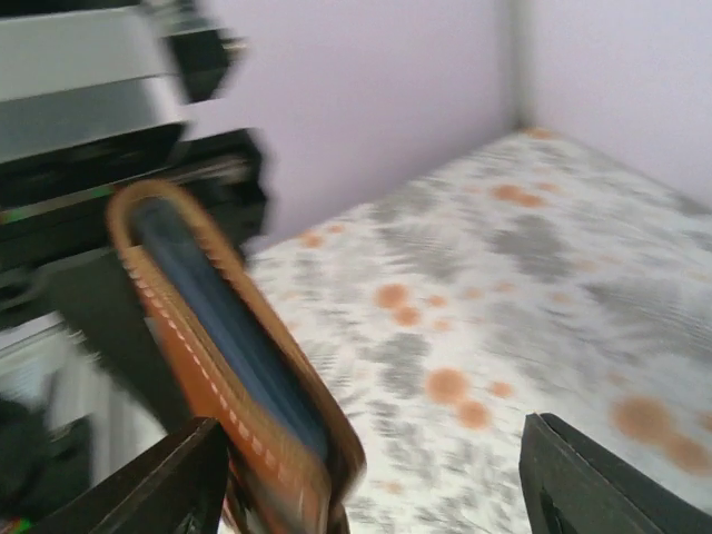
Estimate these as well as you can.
Camera-to-spot at [324, 481] range?
(A) 0.137 meters (B) 0.066 meters
(B)
Depth reading at the spot at [142, 507]?
(A) 0.033 meters (B) 0.046 meters (C) 0.066 meters (D) 0.093 meters
(C)
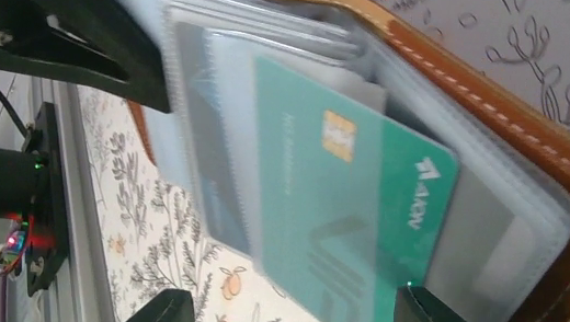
Camera-to-spot at [87, 89] range?
(A) 0.093 meters (B) 0.201 meters (C) 0.435 meters (D) 0.940 meters
(C)
Depth reading at the spot at [339, 35]?
(A) 0.416 meters (B) 0.100 meters (C) 0.204 meters (D) 0.049 meters
(B)
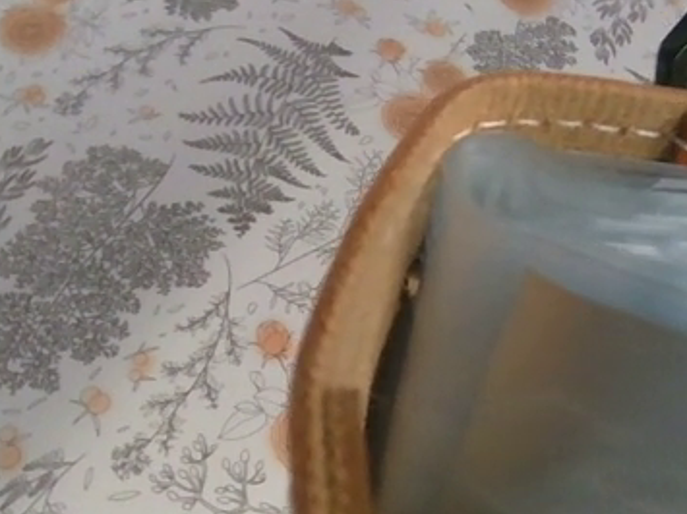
Camera-to-spot at [10, 120] range?
(A) 1.022 meters (B) 0.223 meters (C) 0.478 meters (D) 2.185 meters
(C)
Depth reading at the spot at [298, 205]?
(A) 0.475 meters (B) 0.883 meters
(A)
